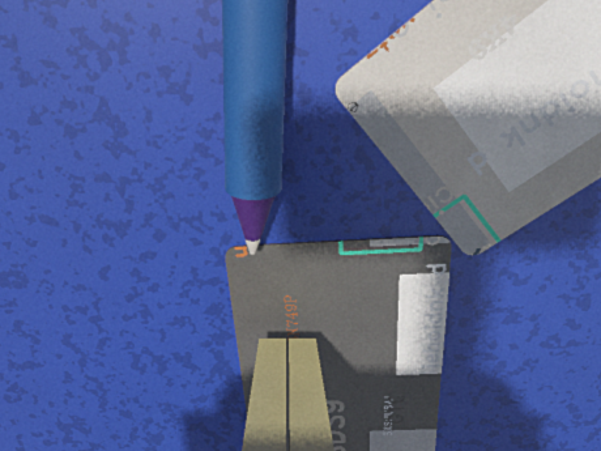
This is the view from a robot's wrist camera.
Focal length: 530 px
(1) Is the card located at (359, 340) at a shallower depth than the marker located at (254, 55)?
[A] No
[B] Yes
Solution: [A]
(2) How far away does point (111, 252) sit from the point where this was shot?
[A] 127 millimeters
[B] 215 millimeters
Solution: [A]
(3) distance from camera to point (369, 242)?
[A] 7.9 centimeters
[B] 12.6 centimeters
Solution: [B]
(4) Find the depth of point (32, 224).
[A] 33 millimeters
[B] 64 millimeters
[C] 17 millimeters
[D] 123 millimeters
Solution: [D]
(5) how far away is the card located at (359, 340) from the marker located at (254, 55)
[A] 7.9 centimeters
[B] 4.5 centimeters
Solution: [A]
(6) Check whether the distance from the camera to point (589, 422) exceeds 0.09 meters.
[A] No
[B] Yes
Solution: [B]
